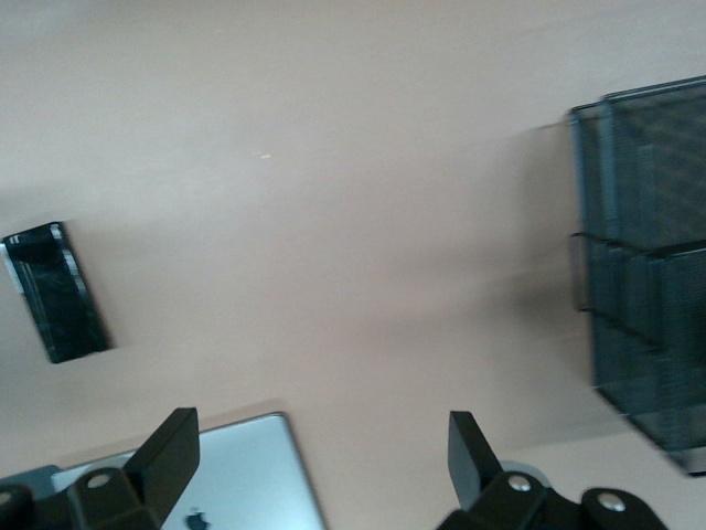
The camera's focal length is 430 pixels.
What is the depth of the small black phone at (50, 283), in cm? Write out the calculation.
True size ≈ 15.6 cm
Edge pixels: (29, 230), (79, 356)
Apparent size = √((79 - 29)² + (356 - 230)²) = 136 px
Depth = focal length × true size / apparent size = 430 × 15.6 / 136 = 49.3 cm
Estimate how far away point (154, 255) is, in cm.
48.9
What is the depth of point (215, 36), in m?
0.448
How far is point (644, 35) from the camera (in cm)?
44.3
